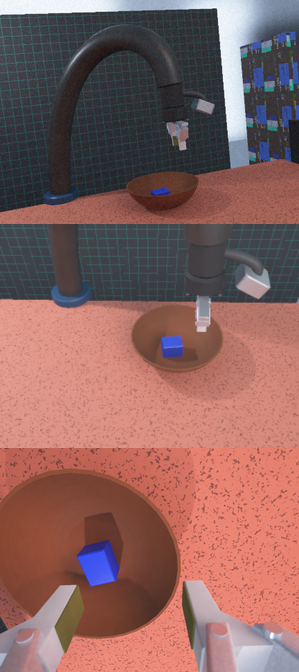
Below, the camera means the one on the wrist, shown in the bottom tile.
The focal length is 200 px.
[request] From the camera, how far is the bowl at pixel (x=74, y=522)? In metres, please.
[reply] 0.210m.
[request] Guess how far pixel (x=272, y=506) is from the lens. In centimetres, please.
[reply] 20.6cm.
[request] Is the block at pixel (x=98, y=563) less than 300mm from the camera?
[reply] Yes.
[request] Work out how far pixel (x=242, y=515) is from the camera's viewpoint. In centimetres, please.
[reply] 21.1cm.
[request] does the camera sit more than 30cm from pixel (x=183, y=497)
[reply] No.
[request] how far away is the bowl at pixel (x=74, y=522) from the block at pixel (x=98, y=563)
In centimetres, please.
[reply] 5.3cm.
